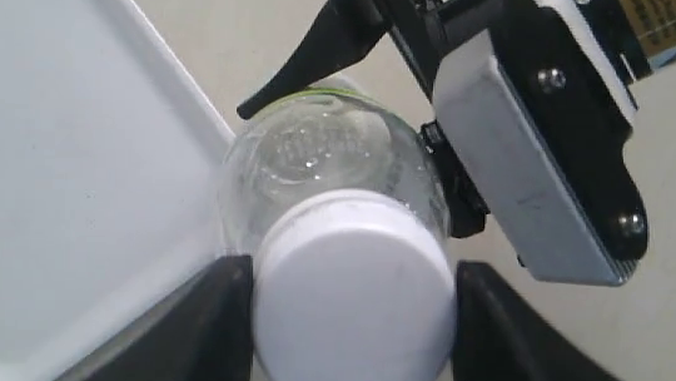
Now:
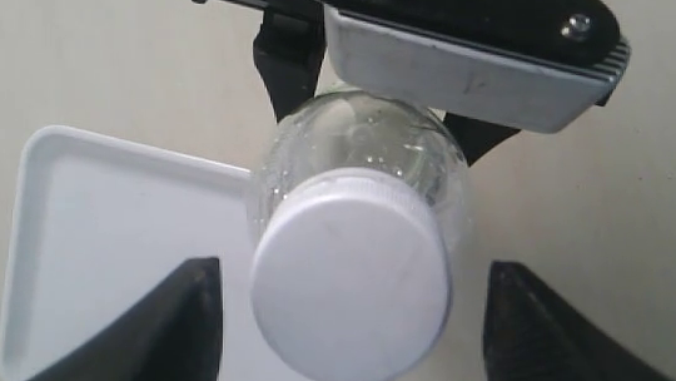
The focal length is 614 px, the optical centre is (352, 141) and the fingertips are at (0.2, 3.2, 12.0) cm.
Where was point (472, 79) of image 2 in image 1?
[535, 197]
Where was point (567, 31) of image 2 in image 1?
[624, 222]
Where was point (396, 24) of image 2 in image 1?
[527, 113]
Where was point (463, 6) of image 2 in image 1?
[575, 141]
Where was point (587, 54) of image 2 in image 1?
[622, 250]
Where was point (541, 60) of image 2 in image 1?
[592, 228]
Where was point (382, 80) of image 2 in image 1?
[465, 139]
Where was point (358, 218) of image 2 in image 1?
[405, 262]
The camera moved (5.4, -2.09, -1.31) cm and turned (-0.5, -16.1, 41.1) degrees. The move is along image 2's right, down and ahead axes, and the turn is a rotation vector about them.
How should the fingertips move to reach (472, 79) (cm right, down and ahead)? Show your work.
Match in image 1: (535, 197)
Lens distortion: small
Without the rotation = (535, 197) rotated by (0.5, 16.1, -41.1) degrees = (719, -18)
Parallax in x = 719 - 472 = 247 px
Pixels from centre = 719 - 352 = 367 px
Depth = (focal length * move right - pixels from centre * move ahead) / parallax = (614 * 5.4 - 367 * (-1.31)) / 247 = (3315.6 - (-480.77)) / 247 = 3796.37 / 247 = 15.4 cm
Right of the camera = (x - centre x) * depth / focal length = (472 - 352) * 15.4 / 614 = 3.0 cm
Down from the camera = (y - centre y) * depth / focal length = (79 - 141) * 15.4 / 614 = -1.6 cm
From the fingertips = (right, down, depth) - fingertips = (3.0, -1.6, 15.4) - (0.2, 3.2, 12.0) = (2.8, -4.8, 3.4) cm
Between the fingers? no
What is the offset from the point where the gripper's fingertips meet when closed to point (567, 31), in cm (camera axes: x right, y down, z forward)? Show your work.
Match in image 1: (624, 222)
Lens distortion: small
Without the rotation = (624, 222) rotated by (0.5, 16.1, -41.1) degrees = (832, -72)
Parallax in x = 832 - 567 = 265 px
Pixels from centre = 832 - 352 = 480 px
Depth = (focal length * move right - pixels from centre * move ahead) / parallax = (614 * 5.4 - 480 * (-1.31)) / 265 = (3315.6 - (-628.8)) / 265 = 3944.4 / 265 = 14.9 cm
Right of the camera = (x - centre x) * depth / focal length = (567 - 352) * 14.9 / 614 = 5.2 cm
Down from the camera = (y - centre y) * depth / focal length = (31 - 141) * 14.9 / 614 = -2.7 cm
From the fingertips = (right, down, depth) - fingertips = (5.2, -2.7, 14.9) - (0.2, 3.2, 12.0) = (5.0, -5.9, 2.9) cm
Between the fingers? no
